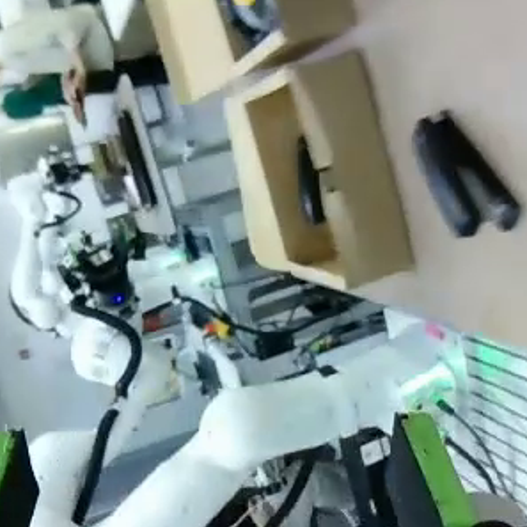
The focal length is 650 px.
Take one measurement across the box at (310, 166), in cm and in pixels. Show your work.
Physical span ≈ 24.3 cm
Edges: (286, 68), (341, 290)
Apparent span = √((341 − 286)² + (290 − 68)²) = 229 px
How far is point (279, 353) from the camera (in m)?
2.425
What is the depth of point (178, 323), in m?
3.288
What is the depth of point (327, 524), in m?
2.789
